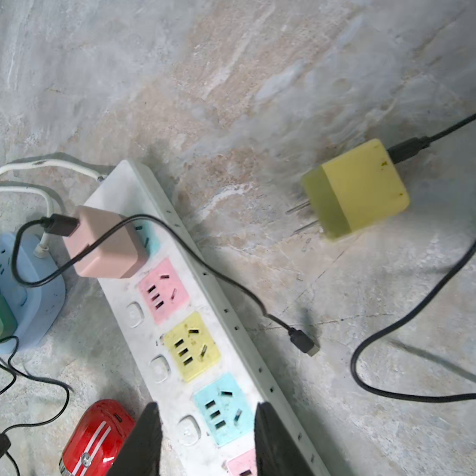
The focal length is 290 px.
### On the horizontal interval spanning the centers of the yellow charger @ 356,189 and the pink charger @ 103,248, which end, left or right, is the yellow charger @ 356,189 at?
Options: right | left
right

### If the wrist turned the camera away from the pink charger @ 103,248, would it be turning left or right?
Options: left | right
right

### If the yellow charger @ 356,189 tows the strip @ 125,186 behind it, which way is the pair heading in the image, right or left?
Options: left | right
right

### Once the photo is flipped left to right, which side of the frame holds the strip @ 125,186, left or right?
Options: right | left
right

